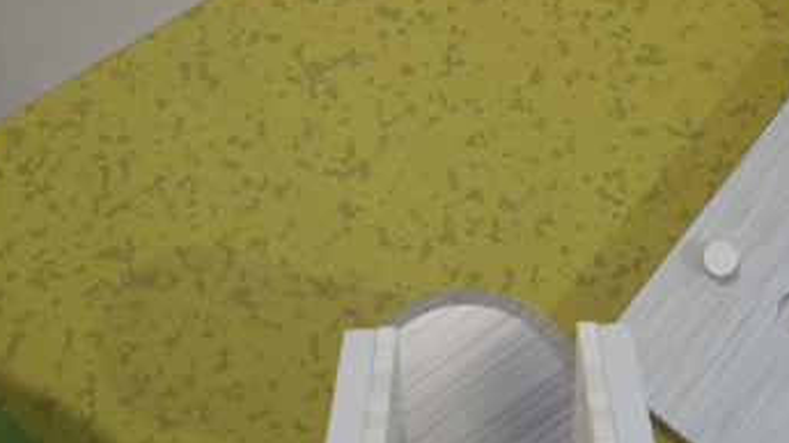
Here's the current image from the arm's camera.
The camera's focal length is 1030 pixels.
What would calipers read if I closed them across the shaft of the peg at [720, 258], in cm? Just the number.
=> 1.0
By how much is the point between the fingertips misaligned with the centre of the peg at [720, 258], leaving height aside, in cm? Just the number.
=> 7.5
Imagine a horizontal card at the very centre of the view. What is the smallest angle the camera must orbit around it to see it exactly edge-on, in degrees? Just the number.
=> 78
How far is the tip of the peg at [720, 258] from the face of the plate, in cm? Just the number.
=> 0.9
